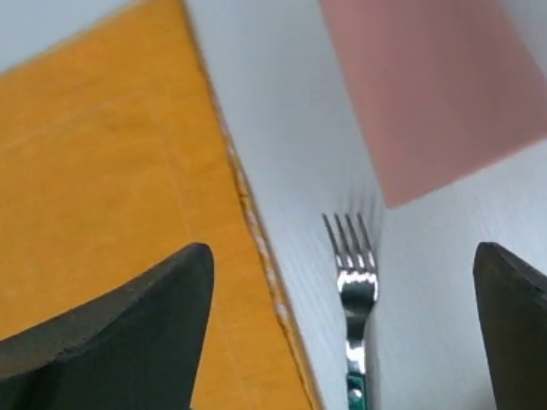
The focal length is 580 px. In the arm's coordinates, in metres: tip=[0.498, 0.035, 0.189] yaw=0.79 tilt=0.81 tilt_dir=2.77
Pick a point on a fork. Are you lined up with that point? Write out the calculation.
Fork: at (354, 257)
Where the gripper would land if it went straight down: (466, 171)
Error right in the picture ≈ -0.063 m
Error up in the picture ≈ -0.054 m
Picture right, in the arm's axes = (cos(yaw), sin(yaw)) = (cos(0.79), sin(0.79)) = (0.704, 0.710)
Picture up, in the arm's axes = (-sin(yaw), cos(yaw)) = (-0.710, 0.704)
Move = error right * picture right + error up * picture up = -0.063 * (0.704, 0.710) + (-0.054) * (-0.710, 0.704) = (-0.006, -0.083) m
Target = tip + move = (0.498, 0.035) + (-0.006, -0.083) = (0.492, -0.048) m
Distance to move = sqrt((-0.006)^2 + (-0.083)^2) = 0.083 m
Lined up (within 0.02 m)? 0.083 >= 0.02, so no
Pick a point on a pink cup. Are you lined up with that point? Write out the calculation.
Pink cup: at (421, 0)
Where the gripper would land if it went straight down: (466, 171)
Error right in the picture ≈ -0.022 m
Error up in the picture ≈ 0.082 m
Picture right, in the arm's axes = (cos(yaw), sin(yaw)) = (cos(0.79), sin(0.79)) = (0.704, 0.710)
Picture up, in the arm's axes = (-sin(yaw), cos(yaw)) = (-0.710, 0.704)
Move = error right * picture right + error up * picture up = -0.022 * (0.704, 0.710) + 0.082 * (-0.710, 0.704) = (-0.074, 0.042) m
Target = tip + move = (0.498, 0.035) + (-0.074, 0.042) = (0.424, 0.077) m
Distance to move = sqrt((-0.074)^2 + 0.042^2) = 0.085 m
Lined up (within 0.02 m)? 0.085 >= 0.02, so no
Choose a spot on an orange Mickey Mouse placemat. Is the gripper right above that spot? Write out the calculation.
Orange Mickey Mouse placemat: at (57, 179)
Where the gripper would land if it went straight down: (466, 171)
Error right in the picture ≈ -0.283 m
Error up in the picture ≈ -0.023 m
Picture right, in the arm's axes = (cos(yaw), sin(yaw)) = (cos(0.79), sin(0.79)) = (0.704, 0.710)
Picture up, in the arm's axes = (-sin(yaw), cos(yaw)) = (-0.710, 0.704)
Move = error right * picture right + error up * picture up = -0.283 * (0.704, 0.710) + (-0.023) * (-0.710, 0.704) = (-0.183, -0.217) m
Target = tip + move = (0.498, 0.035) + (-0.183, -0.217) = (0.315, -0.182) m
Distance to move = sqrt((-0.183)^2 + (-0.217)^2) = 0.284 m
Lined up (within 0.02 m)? 0.284 >= 0.02, so no
